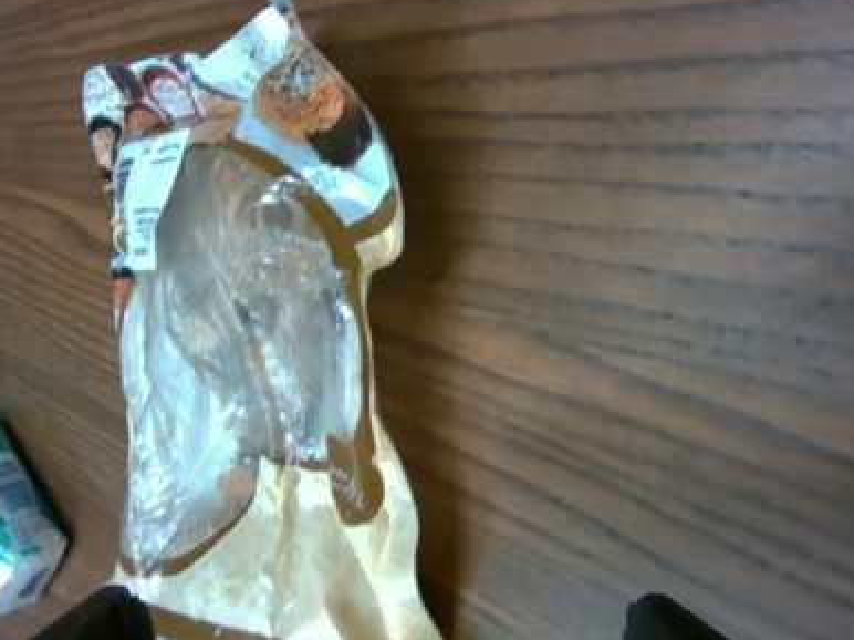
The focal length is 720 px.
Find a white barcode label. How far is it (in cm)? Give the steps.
Pixel: (149, 158)
Edges: (124, 260), (155, 135)
Apparent span = √((155 - 124)² + (260 - 135)²) = 129 px
Actual span ≈ 3.6 cm
Distance = focal length · actual span / apparent span = 720 · 3.6 / 129 = 20.1 cm
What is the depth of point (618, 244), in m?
0.152
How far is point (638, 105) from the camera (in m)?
0.145
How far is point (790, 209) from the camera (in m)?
0.132
